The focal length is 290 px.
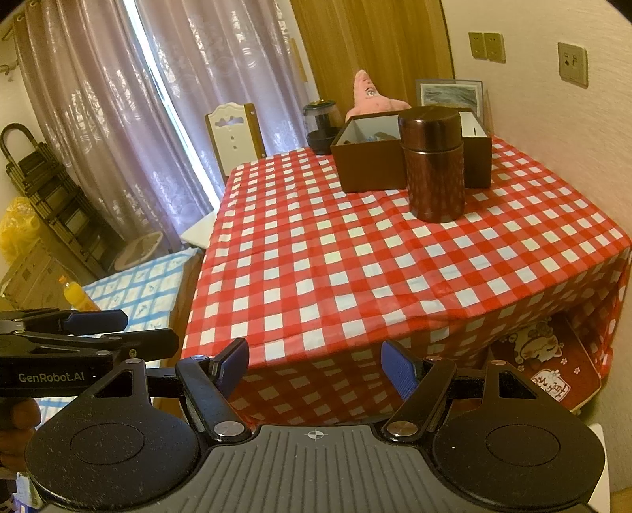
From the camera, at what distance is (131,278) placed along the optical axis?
47.19 inches

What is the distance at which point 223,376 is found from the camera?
9.6cm

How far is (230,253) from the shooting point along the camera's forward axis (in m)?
0.598

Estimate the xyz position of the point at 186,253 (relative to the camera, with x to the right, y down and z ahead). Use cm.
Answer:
(-57.0, -8.4, 122.3)

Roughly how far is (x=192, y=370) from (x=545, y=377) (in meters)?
0.656

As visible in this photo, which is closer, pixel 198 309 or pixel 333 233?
pixel 198 309

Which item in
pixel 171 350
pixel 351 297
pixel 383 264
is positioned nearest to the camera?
pixel 171 350

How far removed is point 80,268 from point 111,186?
651 millimetres

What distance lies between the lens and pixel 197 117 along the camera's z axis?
156.9cm

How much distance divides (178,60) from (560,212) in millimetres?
1959

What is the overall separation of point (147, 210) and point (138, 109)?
780mm

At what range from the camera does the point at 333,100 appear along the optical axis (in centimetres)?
87.0

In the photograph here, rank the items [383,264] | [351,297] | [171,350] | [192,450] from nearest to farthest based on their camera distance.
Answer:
1. [192,450]
2. [171,350]
3. [351,297]
4. [383,264]

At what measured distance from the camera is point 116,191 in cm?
179.5

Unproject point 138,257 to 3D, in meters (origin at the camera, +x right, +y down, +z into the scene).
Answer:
(-1.268, -0.111, 1.857)

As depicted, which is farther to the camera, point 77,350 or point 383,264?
point 383,264

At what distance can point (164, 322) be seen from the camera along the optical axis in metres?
0.920

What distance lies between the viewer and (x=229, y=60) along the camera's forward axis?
4.492 ft

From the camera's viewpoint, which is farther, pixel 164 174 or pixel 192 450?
pixel 164 174

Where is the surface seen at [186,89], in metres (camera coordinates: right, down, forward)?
(-0.792, -1.130, 1.441)

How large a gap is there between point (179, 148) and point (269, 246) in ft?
4.992

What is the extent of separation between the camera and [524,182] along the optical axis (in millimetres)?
527

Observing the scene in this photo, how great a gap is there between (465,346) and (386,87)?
86.6cm
